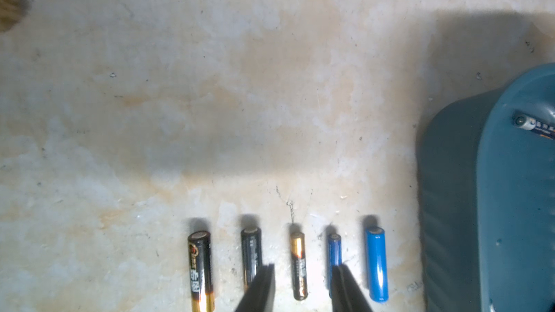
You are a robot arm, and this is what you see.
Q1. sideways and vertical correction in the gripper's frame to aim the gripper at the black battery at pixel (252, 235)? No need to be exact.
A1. The gripper should go 4 centimeters left and 3 centimeters down.

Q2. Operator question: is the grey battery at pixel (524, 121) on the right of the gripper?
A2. yes

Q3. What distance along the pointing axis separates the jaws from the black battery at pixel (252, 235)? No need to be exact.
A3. Around 5 centimeters forward.

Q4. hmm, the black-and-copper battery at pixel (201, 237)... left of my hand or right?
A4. Hmm, left.

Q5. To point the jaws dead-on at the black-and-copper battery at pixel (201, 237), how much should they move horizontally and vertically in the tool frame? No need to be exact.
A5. It's 7 centimeters left and 3 centimeters down.

